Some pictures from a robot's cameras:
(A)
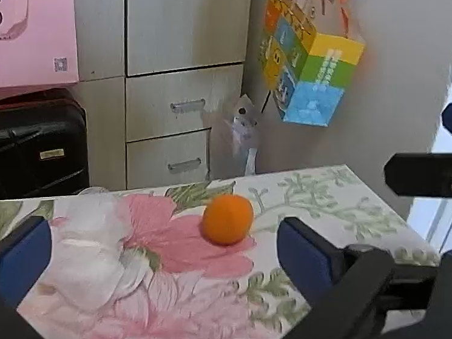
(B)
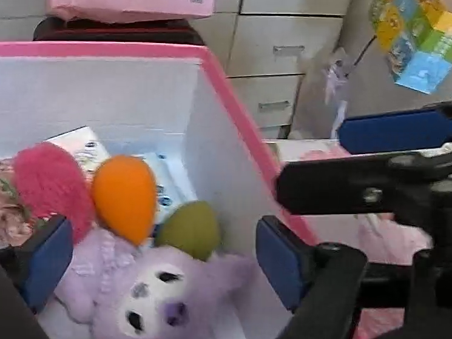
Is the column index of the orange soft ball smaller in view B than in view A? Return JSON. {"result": "yes"}
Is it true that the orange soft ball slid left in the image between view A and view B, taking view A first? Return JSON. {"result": "yes"}
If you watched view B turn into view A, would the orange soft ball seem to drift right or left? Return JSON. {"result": "right"}
